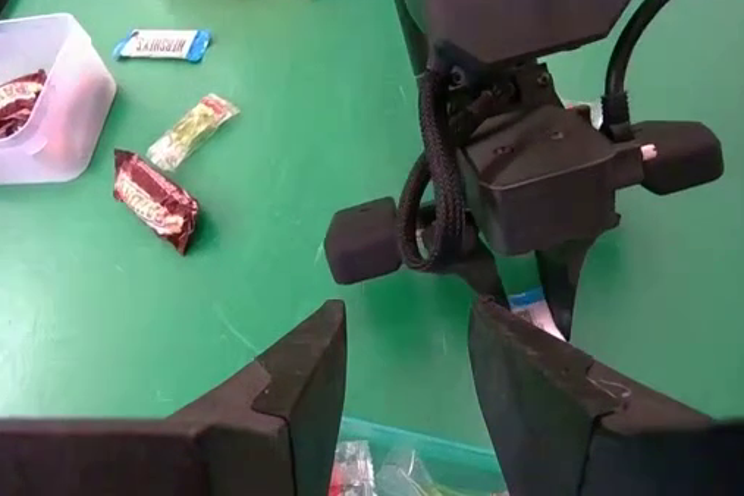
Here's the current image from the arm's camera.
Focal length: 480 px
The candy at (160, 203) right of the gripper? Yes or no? no
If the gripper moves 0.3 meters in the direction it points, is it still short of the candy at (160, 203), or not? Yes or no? no
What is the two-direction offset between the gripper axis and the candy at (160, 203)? 0.155 meters left; 0.037 meters down
